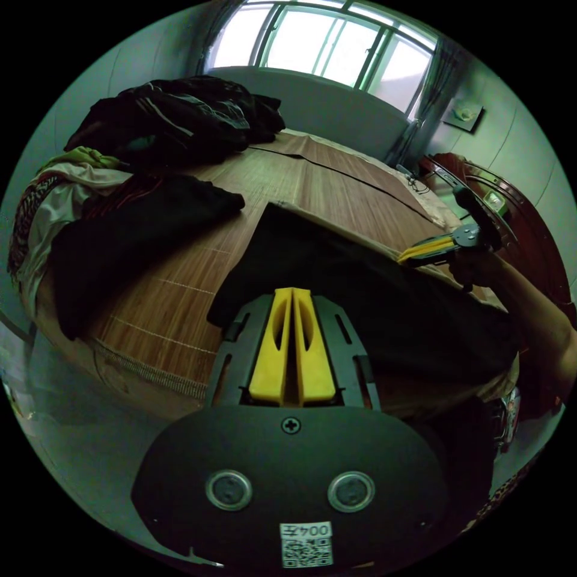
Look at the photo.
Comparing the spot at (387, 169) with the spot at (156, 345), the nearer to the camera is the spot at (156, 345).
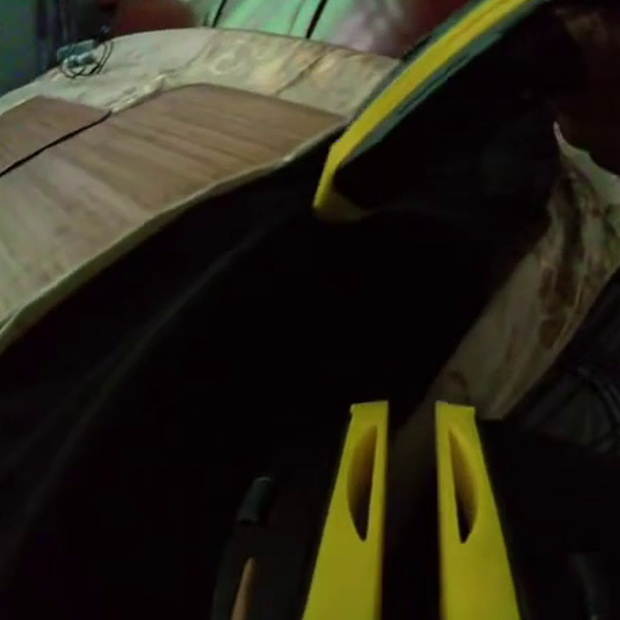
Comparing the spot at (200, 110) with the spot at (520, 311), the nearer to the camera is the spot at (520, 311).
